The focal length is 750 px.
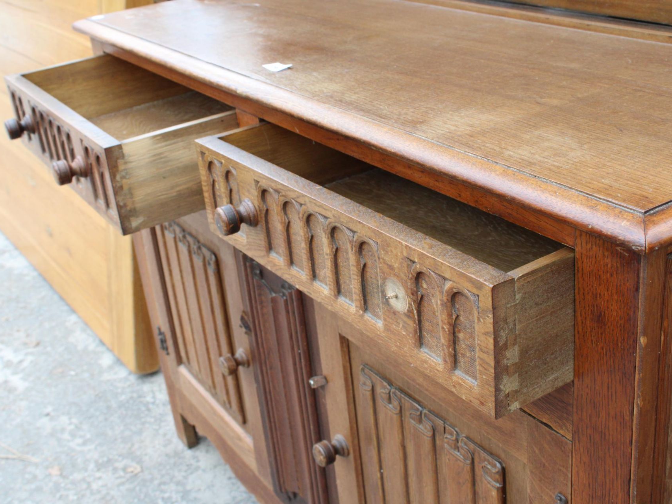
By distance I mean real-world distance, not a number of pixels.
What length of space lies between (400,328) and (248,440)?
0.90 metres

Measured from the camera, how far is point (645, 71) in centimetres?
82

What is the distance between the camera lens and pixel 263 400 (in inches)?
51.5

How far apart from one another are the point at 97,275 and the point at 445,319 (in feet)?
5.81

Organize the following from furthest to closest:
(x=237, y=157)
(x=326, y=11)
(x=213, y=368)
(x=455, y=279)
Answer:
(x=213, y=368)
(x=326, y=11)
(x=237, y=157)
(x=455, y=279)

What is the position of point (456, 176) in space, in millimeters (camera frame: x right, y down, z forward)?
(102, -64, 640)

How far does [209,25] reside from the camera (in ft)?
4.15

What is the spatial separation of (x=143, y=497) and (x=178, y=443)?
198mm

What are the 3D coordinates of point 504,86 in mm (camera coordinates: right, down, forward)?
(182, -179, 816)

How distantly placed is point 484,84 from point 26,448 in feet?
5.19

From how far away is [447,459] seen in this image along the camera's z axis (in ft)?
2.84

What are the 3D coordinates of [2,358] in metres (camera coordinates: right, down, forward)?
(-1.00, 0.32, 2.27)

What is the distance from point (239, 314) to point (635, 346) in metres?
0.80

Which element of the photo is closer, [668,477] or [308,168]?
[668,477]

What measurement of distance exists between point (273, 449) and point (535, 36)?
2.71ft

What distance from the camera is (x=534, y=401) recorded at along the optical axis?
727 mm

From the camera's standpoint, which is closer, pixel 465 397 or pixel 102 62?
pixel 465 397

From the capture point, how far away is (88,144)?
1.01 metres

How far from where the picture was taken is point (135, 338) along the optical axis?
211cm

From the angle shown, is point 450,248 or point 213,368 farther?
point 213,368

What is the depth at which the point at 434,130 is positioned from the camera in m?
0.71

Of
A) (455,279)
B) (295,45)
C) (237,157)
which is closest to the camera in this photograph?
(455,279)

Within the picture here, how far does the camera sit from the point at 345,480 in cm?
115
